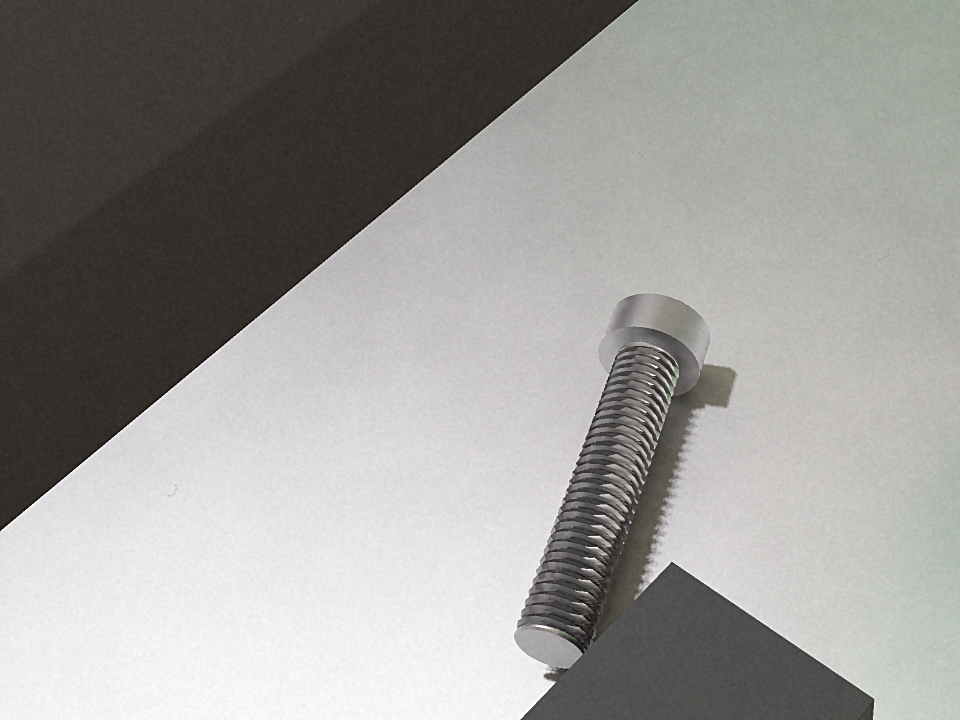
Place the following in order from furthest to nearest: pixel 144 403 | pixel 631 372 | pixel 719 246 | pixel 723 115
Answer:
pixel 144 403 → pixel 723 115 → pixel 719 246 → pixel 631 372

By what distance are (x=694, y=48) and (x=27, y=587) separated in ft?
0.837

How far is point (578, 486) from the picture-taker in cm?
26.9

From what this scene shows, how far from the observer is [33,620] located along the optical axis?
29.6cm

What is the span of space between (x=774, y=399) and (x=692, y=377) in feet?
0.068

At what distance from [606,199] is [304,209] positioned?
374mm

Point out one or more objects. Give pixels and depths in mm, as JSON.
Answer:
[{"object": "bolt", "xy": [610, 472], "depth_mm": 268}]

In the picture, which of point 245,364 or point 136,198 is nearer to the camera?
point 245,364

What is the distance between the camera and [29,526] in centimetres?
31.6

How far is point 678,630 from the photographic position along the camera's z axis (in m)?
0.234

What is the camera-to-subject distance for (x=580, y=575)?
0.829 ft

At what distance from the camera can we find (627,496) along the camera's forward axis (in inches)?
10.50

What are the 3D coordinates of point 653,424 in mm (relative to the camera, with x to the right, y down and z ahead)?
(39, 15, 280)

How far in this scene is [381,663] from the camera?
10.61 inches

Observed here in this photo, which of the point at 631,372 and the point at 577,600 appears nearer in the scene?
the point at 577,600

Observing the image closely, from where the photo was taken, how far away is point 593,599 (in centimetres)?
25.1

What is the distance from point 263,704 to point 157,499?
0.227 feet

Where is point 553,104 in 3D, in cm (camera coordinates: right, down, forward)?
(2.3, -8.1, 39.3)
